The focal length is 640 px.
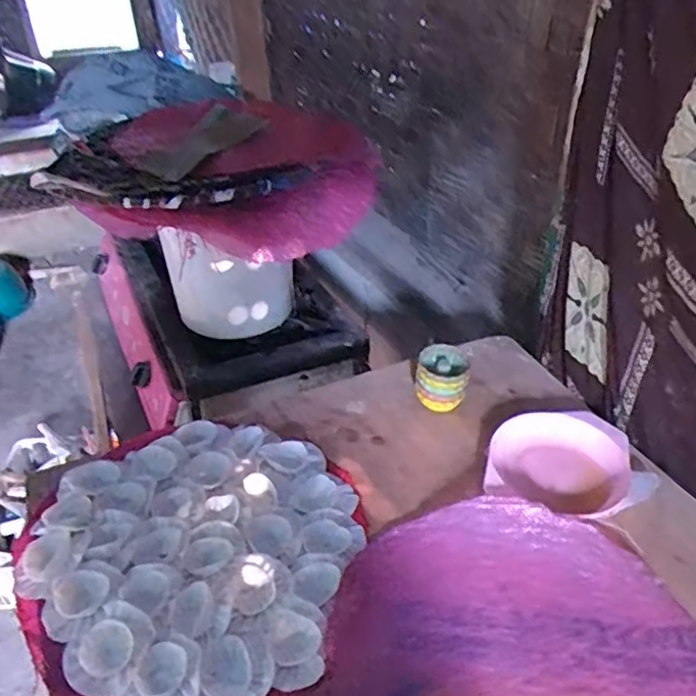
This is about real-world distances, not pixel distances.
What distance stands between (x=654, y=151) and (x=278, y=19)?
5.076ft

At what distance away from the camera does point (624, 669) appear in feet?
1.77

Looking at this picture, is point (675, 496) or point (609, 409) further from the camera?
point (609, 409)

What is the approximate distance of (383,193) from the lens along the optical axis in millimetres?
1538

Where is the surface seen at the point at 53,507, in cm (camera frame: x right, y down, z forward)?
(-29.5, 16.0, 64.0)

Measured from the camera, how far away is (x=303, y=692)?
522mm

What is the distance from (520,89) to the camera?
1040mm

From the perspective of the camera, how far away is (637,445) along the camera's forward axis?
0.76 m

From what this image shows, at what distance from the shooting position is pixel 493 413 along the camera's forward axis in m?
0.78

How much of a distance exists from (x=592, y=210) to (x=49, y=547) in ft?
2.21

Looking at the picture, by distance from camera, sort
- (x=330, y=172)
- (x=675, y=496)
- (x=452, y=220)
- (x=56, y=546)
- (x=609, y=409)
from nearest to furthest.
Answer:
(x=56, y=546)
(x=675, y=496)
(x=609, y=409)
(x=330, y=172)
(x=452, y=220)

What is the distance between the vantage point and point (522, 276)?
44.49 inches

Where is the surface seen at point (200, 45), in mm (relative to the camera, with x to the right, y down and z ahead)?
(-599, -1229, 2594)

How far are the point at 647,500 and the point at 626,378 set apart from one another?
0.15 metres

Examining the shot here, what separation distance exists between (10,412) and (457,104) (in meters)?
1.93

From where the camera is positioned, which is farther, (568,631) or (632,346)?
(632,346)

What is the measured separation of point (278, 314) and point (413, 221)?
1.482 feet

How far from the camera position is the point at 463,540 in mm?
631

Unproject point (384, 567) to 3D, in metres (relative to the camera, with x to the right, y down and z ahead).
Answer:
(0.034, 0.208, 0.604)

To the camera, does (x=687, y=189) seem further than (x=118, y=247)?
No

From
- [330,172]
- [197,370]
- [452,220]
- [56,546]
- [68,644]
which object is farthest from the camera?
[452,220]

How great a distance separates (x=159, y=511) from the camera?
650mm

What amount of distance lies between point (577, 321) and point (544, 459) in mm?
189
